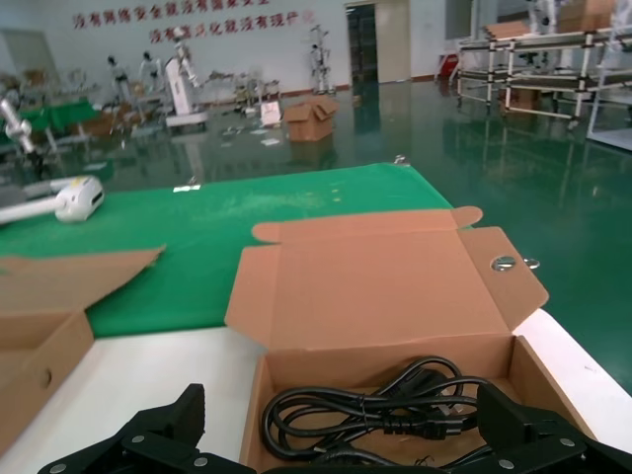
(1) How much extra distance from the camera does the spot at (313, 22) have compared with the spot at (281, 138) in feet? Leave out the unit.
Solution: 5.0
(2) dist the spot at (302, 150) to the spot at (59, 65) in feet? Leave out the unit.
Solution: 15.9
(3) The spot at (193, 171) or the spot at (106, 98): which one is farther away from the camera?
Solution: spot at (106, 98)
